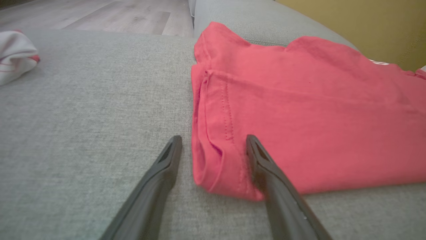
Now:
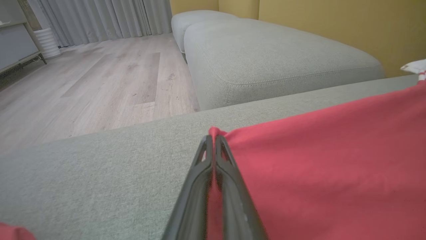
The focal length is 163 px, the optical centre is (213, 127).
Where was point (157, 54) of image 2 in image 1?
[167, 13]
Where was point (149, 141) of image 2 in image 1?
[134, 34]
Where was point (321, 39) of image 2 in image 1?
[320, 25]
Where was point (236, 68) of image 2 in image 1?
[232, 23]
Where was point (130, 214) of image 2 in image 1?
[106, 54]
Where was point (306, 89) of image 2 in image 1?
hidden
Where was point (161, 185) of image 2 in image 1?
[134, 49]
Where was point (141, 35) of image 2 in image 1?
out of view
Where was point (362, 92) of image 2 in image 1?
hidden
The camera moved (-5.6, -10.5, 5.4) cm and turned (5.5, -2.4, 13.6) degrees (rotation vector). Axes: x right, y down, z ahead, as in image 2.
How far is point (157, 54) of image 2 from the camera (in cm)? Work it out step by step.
Same point in image 1: (167, 13)
Lens distortion: small
With the camera's turn undone = (167, 13) rotated by (-5.5, 2.4, -13.6) degrees = (155, 48)
Shift in y = 48 - 54 = -6 px, too small to triangulate
Depth ≈ 187.1 cm
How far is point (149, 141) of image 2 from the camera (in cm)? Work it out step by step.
Same point in image 1: (134, 34)
Lens distortion: small
With the camera's turn undone = (134, 34) rotated by (-5.5, 2.4, -13.6) degrees = (129, 74)
Shift in y = 74 - 141 = -67 px
Pixels from centre = 74 - 127 = -53 px
Depth = (focal length · move down - pixels from centre · move ahead) / shift = (163 · (-10.5) - (-53) · 5.4) / (-67) = (-1711.5 - (-286.2)) / (-67) = -1425.3 / (-67) = 21.3 cm
